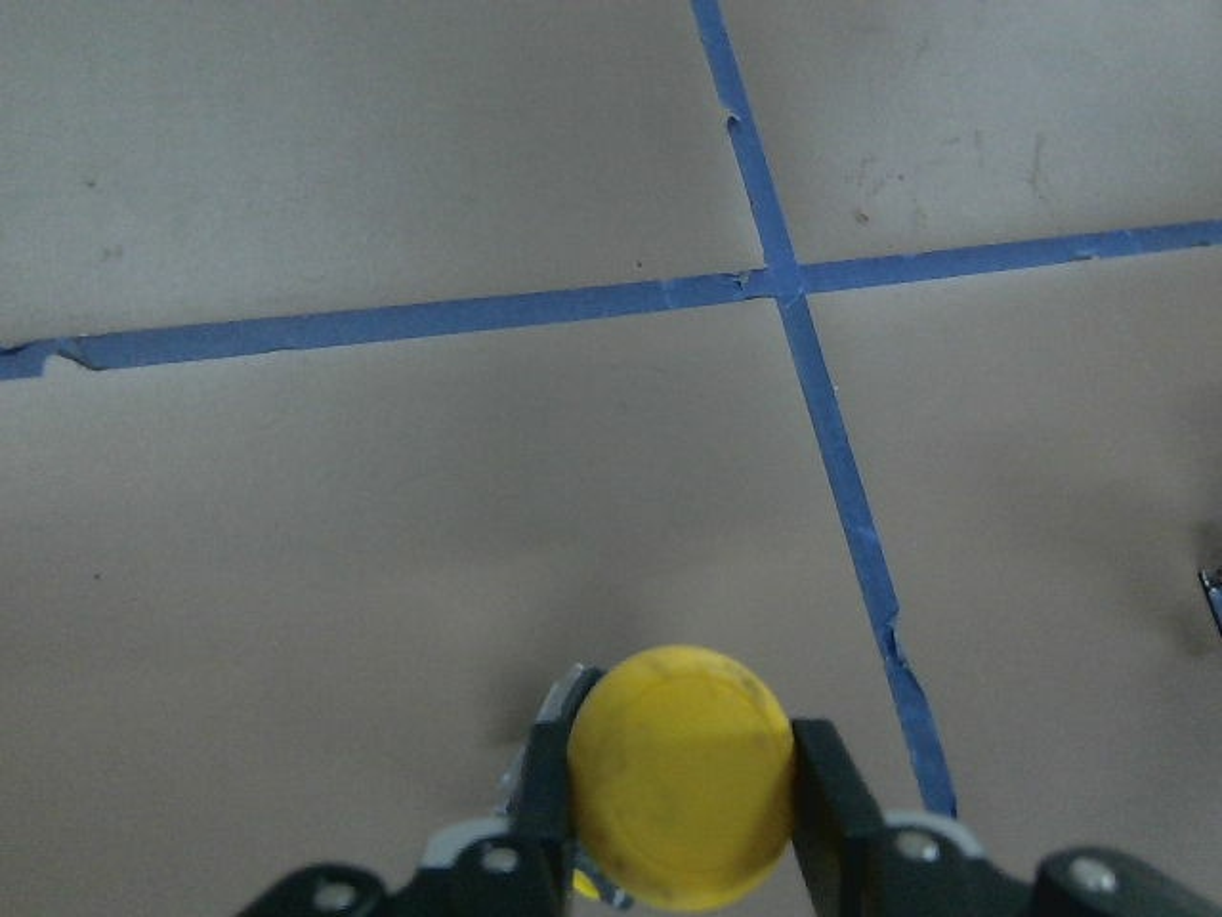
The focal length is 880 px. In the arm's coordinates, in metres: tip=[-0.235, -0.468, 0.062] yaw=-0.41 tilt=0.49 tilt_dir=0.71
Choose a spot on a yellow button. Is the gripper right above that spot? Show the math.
Yellow button: pixel (680, 746)
Spot straight below the gripper: (681, 784)
Gap right in the image ≈ -0.005 m
Gap up in the image ≈ 0.007 m
Image right, in the arm's axes = (cos(yaw), sin(yaw)) = (cos(-0.41), sin(-0.41)) = (0.917, -0.399)
Image up, in the arm's axes = (-sin(yaw), cos(yaw)) = (0.399, 0.917)
Move = gap right × image right + gap up × image up = -0.005 × (0.917, -0.399) + 0.007 × (0.399, 0.917) = (-0.002, 0.008) m
Target = tip + move = (-0.235, -0.468) + (-0.002, 0.008) = (-0.237, -0.460) m
Length of the move = √((-0.002)² + 0.008²) = 0.008 m
Lined up (within 0.02 m)? 0.008 < 0.02, so yes
